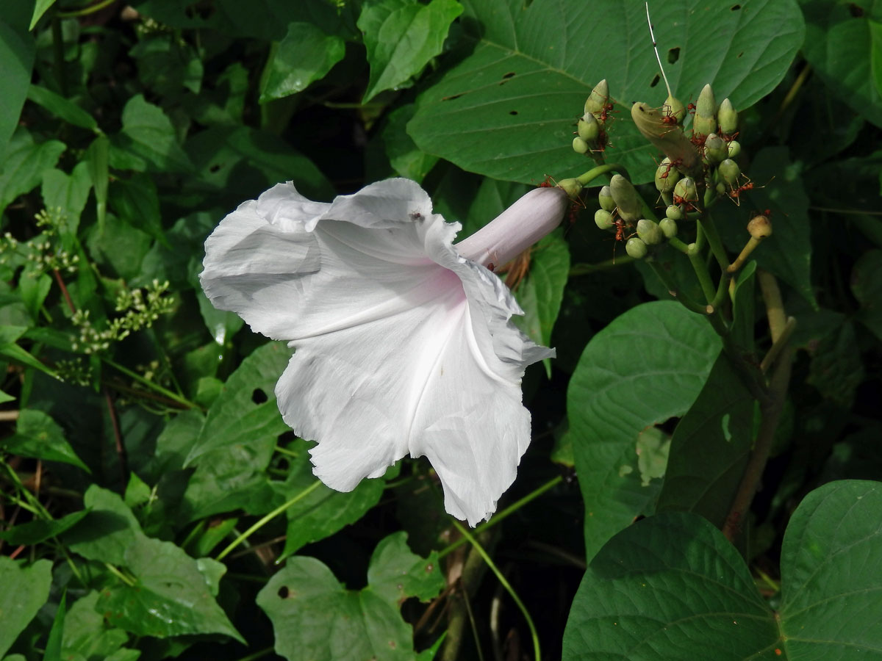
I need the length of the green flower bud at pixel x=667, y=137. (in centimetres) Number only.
2.1

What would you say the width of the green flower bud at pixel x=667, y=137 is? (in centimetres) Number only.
0.7

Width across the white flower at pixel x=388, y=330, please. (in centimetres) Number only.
8.4

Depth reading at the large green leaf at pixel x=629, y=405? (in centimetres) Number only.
34.8

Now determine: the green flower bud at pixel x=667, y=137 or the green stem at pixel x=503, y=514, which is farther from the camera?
green stem

